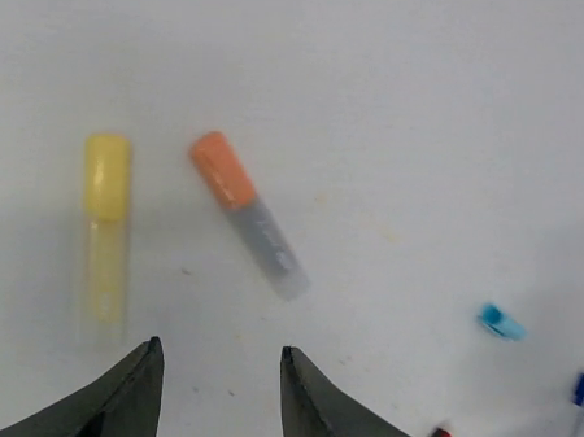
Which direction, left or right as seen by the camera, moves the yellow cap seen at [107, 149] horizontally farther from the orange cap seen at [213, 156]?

Left

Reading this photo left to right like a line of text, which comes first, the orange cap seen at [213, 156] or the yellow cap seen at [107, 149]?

The yellow cap

